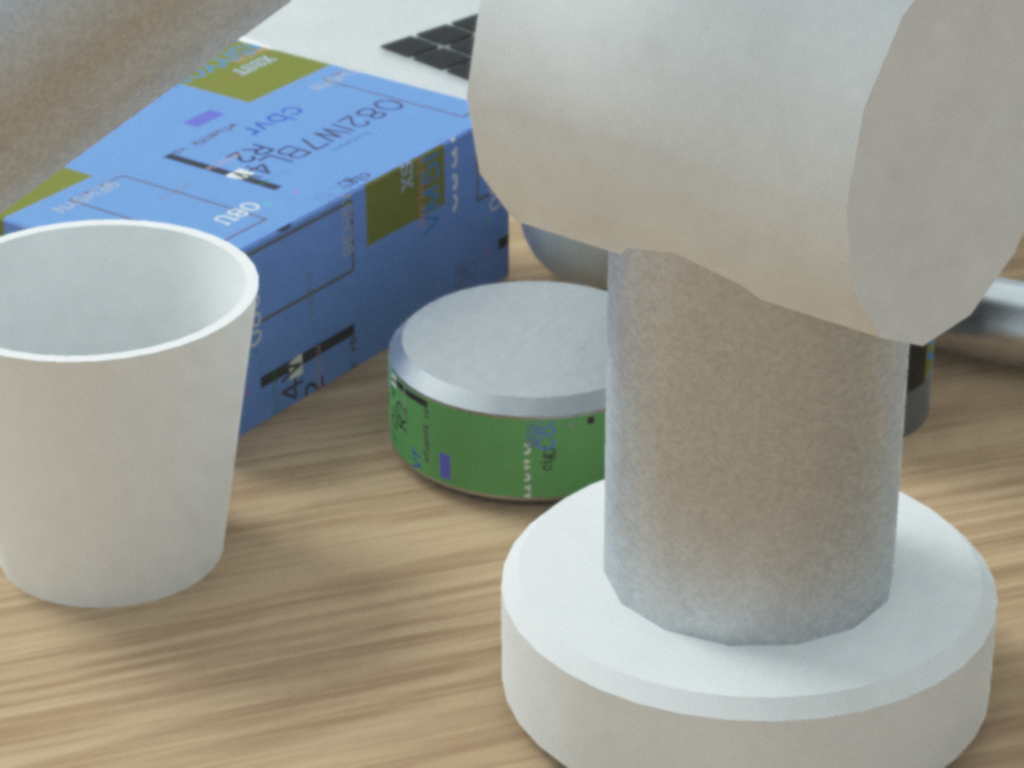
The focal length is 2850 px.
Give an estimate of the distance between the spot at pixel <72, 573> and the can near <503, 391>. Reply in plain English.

The can near <503, 391> lies at a distance from the spot at pixel <72, 573> of about 13.2 centimetres.

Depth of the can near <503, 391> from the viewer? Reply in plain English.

The camera sees the can near <503, 391> at a depth of 80.4 centimetres.

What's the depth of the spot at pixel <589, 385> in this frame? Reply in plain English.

The range from the camera to the spot at pixel <589, 385> is 80.7 centimetres.

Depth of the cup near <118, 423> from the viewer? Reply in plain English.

In camera coordinates, the cup near <118, 423> has a depth of 73.2 centimetres.

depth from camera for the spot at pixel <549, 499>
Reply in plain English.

Measured from the camera, the spot at pixel <549, 499> is 81.1 centimetres away.

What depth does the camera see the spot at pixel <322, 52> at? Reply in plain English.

In this image, the depth of the spot at pixel <322, 52> is roughly 111.0 centimetres.

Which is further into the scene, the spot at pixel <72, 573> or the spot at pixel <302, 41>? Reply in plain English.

Of the spot at pixel <72, 573> and the spot at pixel <302, 41>, the one sitting further away is the spot at pixel <302, 41>.

